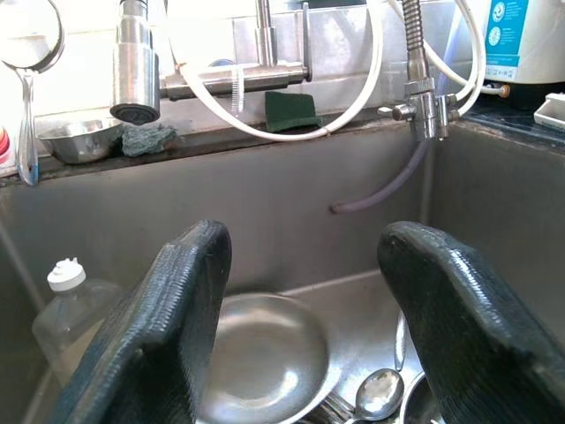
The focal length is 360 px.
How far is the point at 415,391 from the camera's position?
1.026 feet

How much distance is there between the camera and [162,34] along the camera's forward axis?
0.363 metres

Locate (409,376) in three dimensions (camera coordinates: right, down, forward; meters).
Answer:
(0.132, 0.178, 0.362)

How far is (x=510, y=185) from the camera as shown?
0.342 meters

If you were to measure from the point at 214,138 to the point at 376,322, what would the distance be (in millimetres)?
298

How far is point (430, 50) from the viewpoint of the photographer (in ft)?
1.253

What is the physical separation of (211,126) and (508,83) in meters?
0.351

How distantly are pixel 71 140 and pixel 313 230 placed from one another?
0.945ft

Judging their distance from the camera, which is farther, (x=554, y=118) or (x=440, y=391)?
(x=554, y=118)

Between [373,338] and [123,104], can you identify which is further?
[373,338]

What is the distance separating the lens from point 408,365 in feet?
1.242

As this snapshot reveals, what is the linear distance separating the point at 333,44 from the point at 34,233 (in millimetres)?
400

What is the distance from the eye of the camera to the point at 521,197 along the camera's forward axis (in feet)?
1.090

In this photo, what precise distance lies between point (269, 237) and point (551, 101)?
1.068ft

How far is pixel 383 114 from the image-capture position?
1.057 ft

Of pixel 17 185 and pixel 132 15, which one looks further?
pixel 17 185

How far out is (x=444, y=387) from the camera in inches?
2.78

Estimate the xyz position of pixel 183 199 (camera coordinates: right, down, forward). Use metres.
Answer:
(-0.111, -0.007, 0.398)

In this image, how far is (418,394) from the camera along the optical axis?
0.314 m

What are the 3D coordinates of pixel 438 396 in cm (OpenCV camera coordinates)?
(3.4, 4.1, 7.5)

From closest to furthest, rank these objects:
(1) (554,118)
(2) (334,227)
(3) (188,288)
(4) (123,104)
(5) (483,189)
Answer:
(3) (188,288) → (4) (123,104) → (1) (554,118) → (5) (483,189) → (2) (334,227)

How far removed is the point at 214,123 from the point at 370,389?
33.9cm

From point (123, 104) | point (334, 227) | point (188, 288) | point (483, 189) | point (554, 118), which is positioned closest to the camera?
point (188, 288)
